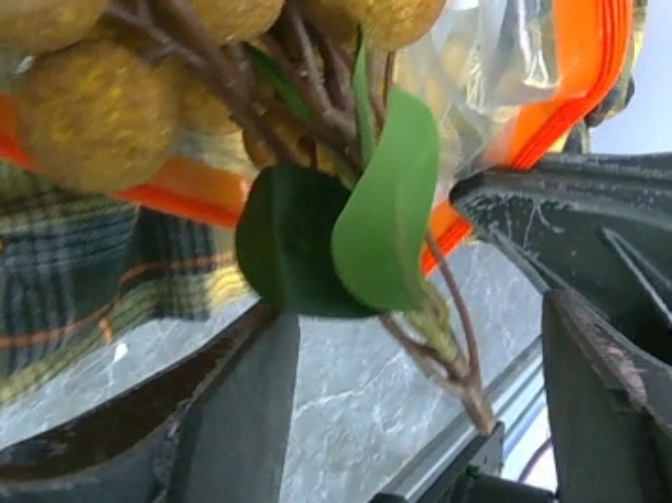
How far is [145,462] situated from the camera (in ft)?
0.249

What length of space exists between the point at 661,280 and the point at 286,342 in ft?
0.331

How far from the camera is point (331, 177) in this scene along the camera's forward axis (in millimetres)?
124

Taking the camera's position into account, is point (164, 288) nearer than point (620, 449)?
No

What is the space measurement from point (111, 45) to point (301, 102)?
0.031 meters

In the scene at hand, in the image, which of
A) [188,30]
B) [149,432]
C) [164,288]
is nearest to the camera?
[149,432]

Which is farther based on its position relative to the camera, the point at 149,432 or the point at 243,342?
the point at 243,342

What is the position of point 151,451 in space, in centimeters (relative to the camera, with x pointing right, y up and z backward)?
(-1.9, -2.1, -8.0)

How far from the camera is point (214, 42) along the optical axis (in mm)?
116

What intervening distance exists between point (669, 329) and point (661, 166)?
0.149ft

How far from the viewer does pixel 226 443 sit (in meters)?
0.100

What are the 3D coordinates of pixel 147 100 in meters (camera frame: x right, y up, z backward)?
(-0.028, 0.023, -0.112)

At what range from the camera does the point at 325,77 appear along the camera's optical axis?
124mm

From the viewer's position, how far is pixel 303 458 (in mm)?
314

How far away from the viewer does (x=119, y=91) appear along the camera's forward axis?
0.360ft

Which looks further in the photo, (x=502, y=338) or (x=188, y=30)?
(x=502, y=338)

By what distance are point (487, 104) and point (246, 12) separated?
5.1 cm

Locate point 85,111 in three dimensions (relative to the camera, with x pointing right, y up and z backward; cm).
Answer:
(-3.5, 2.0, -10.9)

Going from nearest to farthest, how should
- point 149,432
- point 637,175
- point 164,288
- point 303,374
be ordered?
point 149,432 < point 637,175 < point 164,288 < point 303,374

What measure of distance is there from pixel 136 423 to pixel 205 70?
55 mm

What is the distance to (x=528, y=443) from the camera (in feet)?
2.275

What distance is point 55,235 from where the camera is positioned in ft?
0.560

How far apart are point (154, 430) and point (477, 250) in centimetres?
41.6
